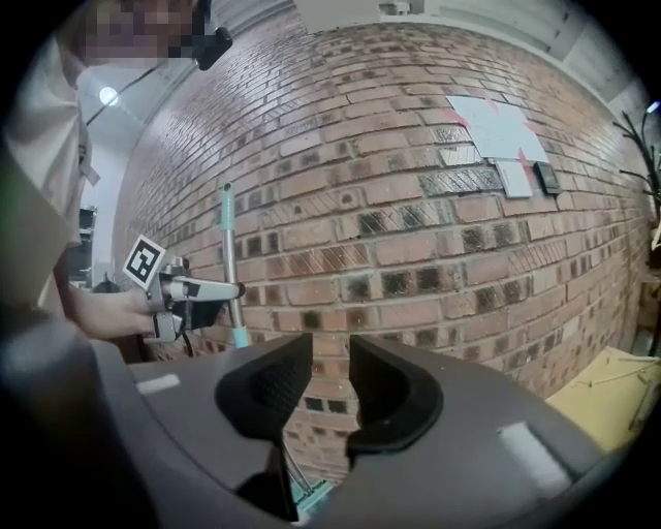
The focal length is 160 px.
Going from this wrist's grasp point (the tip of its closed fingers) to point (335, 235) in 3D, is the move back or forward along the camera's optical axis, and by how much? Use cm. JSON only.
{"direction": "forward", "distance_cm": 20.7}

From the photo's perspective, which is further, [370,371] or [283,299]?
[283,299]

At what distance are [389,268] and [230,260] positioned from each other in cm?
28.1

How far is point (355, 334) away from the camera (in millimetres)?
296

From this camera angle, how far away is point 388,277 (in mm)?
285

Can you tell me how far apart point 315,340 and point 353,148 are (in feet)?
1.438

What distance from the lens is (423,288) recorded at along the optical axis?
266 mm

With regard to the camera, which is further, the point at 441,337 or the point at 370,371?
the point at 441,337

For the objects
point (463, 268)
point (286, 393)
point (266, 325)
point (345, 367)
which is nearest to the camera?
point (286, 393)

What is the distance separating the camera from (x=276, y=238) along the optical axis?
350 mm

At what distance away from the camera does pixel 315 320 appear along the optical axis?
0.320 meters

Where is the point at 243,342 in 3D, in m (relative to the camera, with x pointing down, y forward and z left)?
(0.140, 0.223, 0.146)

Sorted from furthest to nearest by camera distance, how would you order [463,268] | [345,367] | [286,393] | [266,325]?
[266,325] > [345,367] > [463,268] > [286,393]

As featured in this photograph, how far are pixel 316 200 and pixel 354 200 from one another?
83 mm

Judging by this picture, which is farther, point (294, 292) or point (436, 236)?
point (294, 292)

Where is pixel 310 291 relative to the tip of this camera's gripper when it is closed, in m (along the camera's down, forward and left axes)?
(0.017, 0.218, 0.036)

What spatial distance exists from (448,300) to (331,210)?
11.68 inches

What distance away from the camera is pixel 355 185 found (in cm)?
30.5

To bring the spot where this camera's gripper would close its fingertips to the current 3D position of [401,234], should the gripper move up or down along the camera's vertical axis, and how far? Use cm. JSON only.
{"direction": "up", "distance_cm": 10.1}

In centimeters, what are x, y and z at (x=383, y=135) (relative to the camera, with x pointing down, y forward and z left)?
(-27.9, 28.9, -12.0)

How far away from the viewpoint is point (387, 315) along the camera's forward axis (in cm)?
28.3

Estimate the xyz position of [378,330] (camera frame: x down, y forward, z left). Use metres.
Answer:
(0.141, 0.286, -0.095)

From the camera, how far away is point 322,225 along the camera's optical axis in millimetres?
321

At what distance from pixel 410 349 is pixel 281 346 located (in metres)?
0.072

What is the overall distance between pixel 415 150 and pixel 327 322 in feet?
1.363

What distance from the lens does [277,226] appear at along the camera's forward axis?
1.151 feet

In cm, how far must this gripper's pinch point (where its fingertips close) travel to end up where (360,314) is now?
20.9
